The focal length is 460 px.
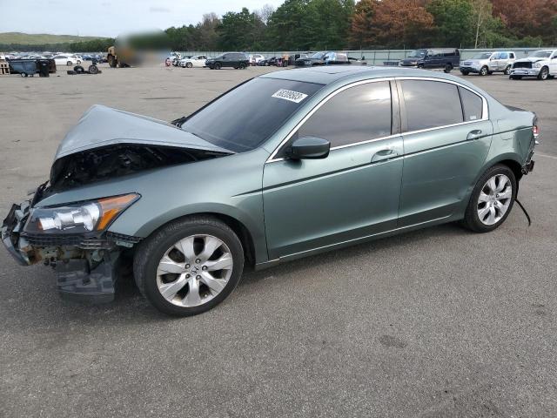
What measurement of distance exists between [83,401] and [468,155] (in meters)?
3.57

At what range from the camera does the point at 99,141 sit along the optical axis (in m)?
3.03

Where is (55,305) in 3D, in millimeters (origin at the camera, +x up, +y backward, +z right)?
(-690, -3334, -1603)

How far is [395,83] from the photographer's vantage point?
12.8 ft

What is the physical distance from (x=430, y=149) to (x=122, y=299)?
2.75 meters

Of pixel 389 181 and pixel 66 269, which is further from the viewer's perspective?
pixel 389 181

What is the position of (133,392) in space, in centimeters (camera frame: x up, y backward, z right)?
(-99, -250, -78)

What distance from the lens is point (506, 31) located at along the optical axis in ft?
230

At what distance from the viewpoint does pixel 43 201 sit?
298cm

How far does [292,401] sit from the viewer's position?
7.98 ft

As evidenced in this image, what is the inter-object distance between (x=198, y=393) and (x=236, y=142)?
72.7 inches

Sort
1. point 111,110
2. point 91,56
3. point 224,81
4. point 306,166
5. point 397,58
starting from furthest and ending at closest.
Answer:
point 91,56
point 397,58
point 224,81
point 111,110
point 306,166

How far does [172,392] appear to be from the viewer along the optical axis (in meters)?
2.49

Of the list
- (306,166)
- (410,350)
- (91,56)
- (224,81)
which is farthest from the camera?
(91,56)

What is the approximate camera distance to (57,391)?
98.5 inches

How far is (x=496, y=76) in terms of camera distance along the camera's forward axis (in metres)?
32.8

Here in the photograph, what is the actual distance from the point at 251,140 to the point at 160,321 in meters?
1.45

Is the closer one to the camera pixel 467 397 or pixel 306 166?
pixel 467 397

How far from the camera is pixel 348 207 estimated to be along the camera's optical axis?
3.60m

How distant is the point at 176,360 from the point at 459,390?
161 cm

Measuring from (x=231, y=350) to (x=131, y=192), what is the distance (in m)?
1.16

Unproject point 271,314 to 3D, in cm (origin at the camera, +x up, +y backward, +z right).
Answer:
(-74, -324, -5)
